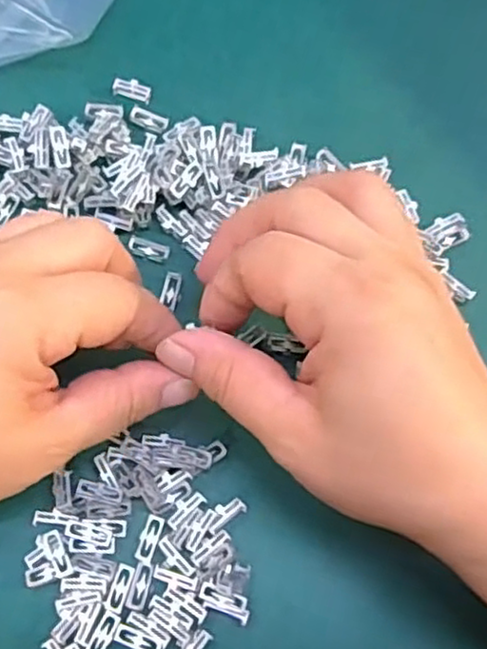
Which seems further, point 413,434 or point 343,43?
point 343,43

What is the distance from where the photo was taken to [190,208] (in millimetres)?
282

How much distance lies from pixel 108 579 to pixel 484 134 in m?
0.245

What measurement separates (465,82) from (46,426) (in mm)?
245

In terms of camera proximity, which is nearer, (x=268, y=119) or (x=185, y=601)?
(x=185, y=601)

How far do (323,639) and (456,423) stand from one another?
0.103 m

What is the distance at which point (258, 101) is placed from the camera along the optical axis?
0.315 m

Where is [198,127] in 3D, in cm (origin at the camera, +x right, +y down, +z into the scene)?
(-2.1, -8.1, 29.2)

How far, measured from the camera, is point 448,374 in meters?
0.192

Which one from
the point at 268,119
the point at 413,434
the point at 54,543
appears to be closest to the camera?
the point at 413,434

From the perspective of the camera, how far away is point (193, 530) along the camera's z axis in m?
0.238

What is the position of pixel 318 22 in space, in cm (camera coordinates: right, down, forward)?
(3.1, -13.6, 33.1)

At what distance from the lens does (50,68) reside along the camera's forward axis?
304 millimetres

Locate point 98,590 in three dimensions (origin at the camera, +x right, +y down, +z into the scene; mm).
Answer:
(-51, 93, 226)

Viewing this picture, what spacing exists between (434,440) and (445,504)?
0.76 inches

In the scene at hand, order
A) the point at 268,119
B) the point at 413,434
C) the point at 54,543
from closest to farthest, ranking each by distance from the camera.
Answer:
1. the point at 413,434
2. the point at 54,543
3. the point at 268,119

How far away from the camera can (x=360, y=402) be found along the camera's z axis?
18.7cm

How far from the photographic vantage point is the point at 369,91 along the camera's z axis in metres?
0.323

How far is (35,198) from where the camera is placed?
27.6 cm

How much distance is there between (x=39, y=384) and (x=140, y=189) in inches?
4.40

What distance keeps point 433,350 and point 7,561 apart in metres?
0.158

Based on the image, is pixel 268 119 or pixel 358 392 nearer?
pixel 358 392

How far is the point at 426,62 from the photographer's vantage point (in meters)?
0.331
